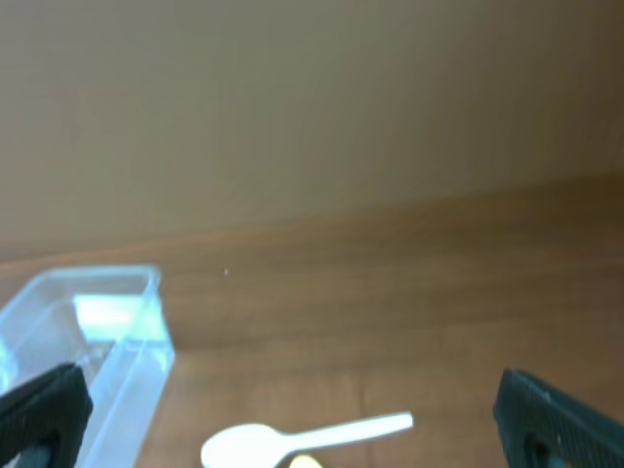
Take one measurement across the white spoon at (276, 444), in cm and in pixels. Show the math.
Physical size ≈ 13.5 cm
Opposite edges: (202, 450), (374, 437)
Apparent size = √((374 − 202)² + (450 − 437)²) = 172 px
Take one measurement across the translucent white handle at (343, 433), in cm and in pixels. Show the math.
Physical size ≈ 10.0 cm
Opposite edges: (291, 444), (412, 419)
Apparent size = √((412 − 291)² + (444 − 419)²) = 124 px
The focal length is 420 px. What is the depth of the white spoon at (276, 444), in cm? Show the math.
Distance = focal length × physical size ÷ apparent size = 420 × 13.5 ÷ 172 = 33.0 cm
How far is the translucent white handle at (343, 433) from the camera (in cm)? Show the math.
Distance = focal length × physical size ÷ apparent size = 420 × 10.0 ÷ 124 = 33.9 cm
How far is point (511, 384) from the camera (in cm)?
8.9
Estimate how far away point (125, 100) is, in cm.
51.4
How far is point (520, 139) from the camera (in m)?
0.599
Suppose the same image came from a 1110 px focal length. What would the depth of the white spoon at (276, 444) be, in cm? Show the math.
Distance = focal length × physical size ÷ apparent size = 1110 × 13.5 ÷ 172 = 87.1 cm
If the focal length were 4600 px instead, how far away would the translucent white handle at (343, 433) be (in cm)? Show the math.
Distance = focal length × physical size ÷ apparent size = 4600 × 10.0 ÷ 124 = 371.0 cm
